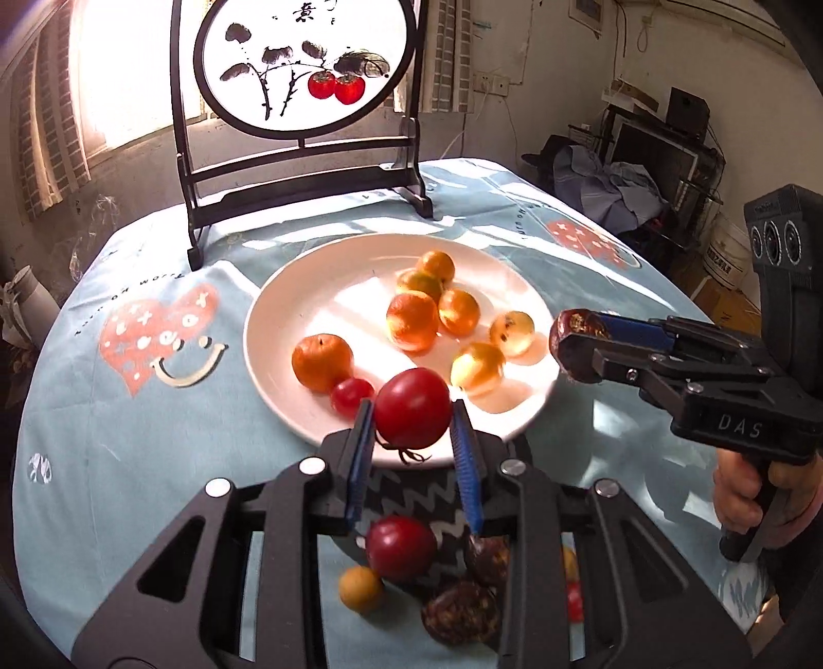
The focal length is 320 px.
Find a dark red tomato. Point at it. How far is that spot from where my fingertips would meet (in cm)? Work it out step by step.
Where the fingertips would meet: at (411, 409), depth ≈ 13.1 cm
Dark red tomato: at (412, 407), depth ≈ 10.5 cm
Forward = object depth - fingertip depth = 10.5 - 13.1 = -2.6 cm
Right of the fingertips ≈ 0.1 cm
Down from the fingertips ≈ -0.7 cm
Total distance = √(forward² + right² + down²) = √((-2.6)² + 0.1² + (-0.7)²) = 2.7 cm
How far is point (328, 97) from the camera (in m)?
0.336
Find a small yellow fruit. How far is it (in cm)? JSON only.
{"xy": [358, 586], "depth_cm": 12.1}
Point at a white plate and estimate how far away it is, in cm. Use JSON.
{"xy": [338, 288], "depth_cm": 30.7}
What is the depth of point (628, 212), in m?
0.822
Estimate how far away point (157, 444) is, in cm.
17.0
